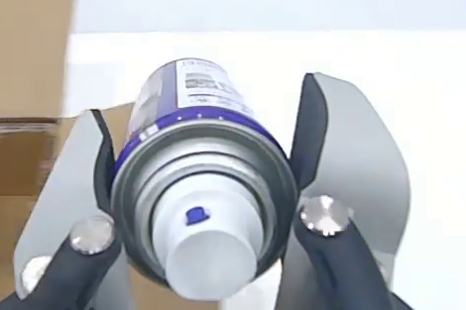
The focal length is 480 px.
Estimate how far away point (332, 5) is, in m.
1.256
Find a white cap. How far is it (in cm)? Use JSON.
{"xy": [207, 221], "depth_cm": 8.9}
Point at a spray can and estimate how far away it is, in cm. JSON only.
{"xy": [202, 180], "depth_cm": 9.8}
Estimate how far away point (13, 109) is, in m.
0.309
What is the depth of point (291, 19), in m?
1.243
